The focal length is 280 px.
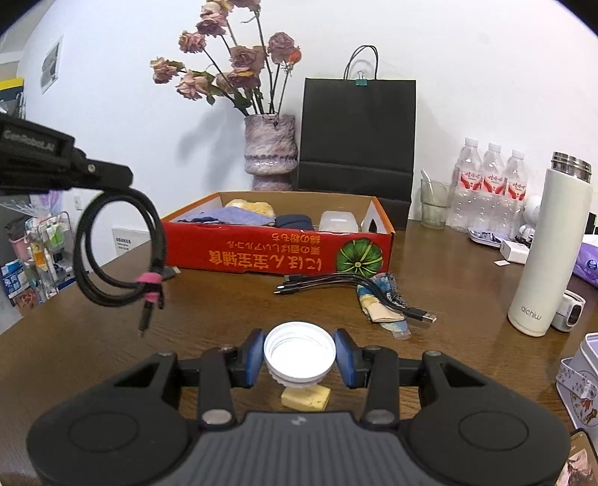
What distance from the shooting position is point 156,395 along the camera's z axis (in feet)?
0.198

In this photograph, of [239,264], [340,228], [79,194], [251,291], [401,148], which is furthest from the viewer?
[79,194]

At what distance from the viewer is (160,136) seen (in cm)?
81.8

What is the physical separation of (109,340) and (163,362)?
231mm

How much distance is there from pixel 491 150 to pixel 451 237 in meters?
0.242

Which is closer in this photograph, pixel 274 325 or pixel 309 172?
pixel 274 325

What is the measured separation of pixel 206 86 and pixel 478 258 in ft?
2.184

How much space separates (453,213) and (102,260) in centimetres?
162.9

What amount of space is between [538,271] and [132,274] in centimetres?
54.1

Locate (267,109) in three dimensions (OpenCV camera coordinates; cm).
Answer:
(-7.6, -36.8, 56.2)

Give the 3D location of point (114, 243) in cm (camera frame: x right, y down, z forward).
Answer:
(-91.6, -12.8, 114.5)

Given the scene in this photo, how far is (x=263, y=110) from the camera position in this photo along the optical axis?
1.842ft

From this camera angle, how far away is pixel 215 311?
0.977 feet

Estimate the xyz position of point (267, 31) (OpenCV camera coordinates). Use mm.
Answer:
(-93, -657, 553)

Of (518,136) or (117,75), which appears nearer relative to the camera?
(518,136)

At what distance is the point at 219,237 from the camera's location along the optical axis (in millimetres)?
351

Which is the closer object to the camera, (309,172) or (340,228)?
(340,228)

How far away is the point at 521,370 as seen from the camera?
19.7 cm

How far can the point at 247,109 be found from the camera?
0.593m

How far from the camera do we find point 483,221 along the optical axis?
552 millimetres

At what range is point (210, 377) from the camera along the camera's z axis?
0.073 meters

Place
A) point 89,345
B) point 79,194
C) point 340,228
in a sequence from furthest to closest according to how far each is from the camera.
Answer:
point 79,194
point 340,228
point 89,345

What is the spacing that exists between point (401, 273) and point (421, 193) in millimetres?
302
